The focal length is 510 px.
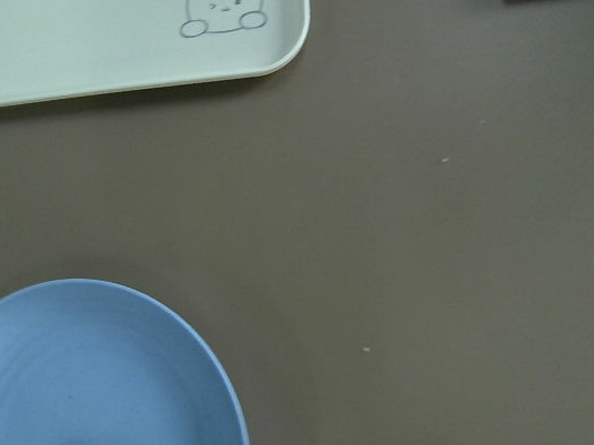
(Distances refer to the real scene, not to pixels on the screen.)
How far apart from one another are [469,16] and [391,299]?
180mm

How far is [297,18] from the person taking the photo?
331 millimetres

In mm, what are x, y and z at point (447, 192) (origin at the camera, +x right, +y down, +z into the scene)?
(90, -18, 311)

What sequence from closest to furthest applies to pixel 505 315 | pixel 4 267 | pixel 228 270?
1. pixel 505 315
2. pixel 228 270
3. pixel 4 267

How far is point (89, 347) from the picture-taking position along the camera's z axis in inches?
13.12

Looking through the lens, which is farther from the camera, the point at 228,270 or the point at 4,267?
the point at 4,267

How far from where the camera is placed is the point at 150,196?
34.0 centimetres

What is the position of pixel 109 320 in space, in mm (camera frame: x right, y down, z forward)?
(-121, 63, 329)

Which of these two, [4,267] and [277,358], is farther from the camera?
[4,267]

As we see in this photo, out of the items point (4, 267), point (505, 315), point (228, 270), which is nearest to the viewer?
point (505, 315)

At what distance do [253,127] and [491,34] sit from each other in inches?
6.17

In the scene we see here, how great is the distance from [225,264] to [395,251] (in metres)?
0.107

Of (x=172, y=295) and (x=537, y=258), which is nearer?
(x=537, y=258)

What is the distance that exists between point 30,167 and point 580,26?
0.368 m

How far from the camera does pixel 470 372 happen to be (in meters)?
0.300

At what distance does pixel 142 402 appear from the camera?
1.069 feet

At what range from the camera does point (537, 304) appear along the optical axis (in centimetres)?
29.8

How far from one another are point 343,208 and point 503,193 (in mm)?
94

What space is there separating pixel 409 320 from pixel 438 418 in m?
0.058

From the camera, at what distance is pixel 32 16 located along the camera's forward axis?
1.193 feet

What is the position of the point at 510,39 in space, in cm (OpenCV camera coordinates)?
(12.9, -11.1, 31.3)

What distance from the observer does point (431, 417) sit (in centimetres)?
30.1

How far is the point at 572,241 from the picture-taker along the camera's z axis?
298 mm
